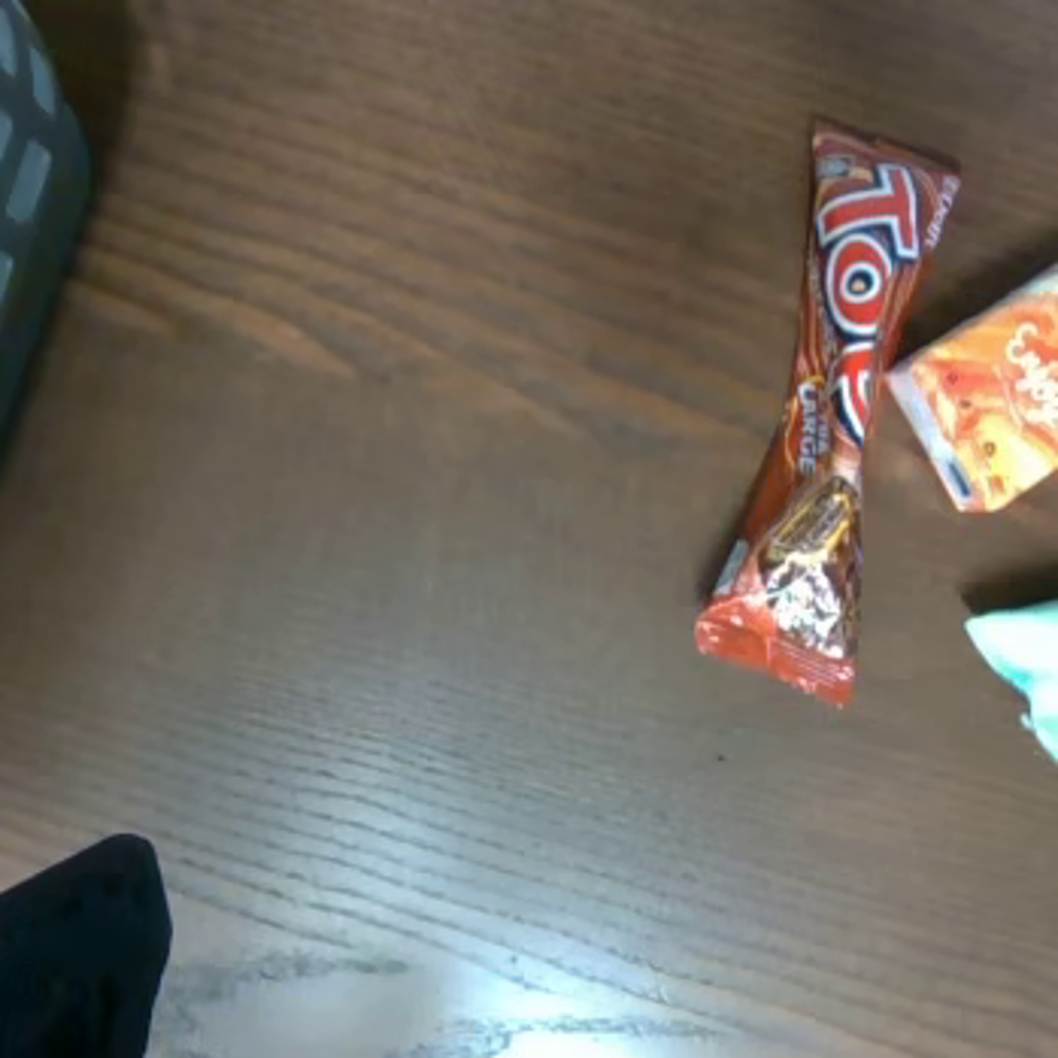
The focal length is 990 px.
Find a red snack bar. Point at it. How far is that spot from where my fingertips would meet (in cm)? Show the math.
Where the fingertips would meet: at (620, 896), depth ≈ 9.5 cm
Red snack bar: at (780, 616), depth ≈ 30.0 cm
Forward = object depth - fingertip depth = 30.0 - 9.5 = 20.5 cm
Right of the fingertips ≈ 4.7 cm
Down from the fingertips ≈ -1.3 cm
Straight-line distance = √(forward² + right² + down²) = √(20.5² + 4.7² + (-1.3)²) = 21.1 cm
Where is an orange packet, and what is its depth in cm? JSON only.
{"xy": [1017, 392], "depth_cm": 29.7}
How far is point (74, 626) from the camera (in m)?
0.32
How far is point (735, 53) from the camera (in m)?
0.32
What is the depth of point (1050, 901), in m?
0.33
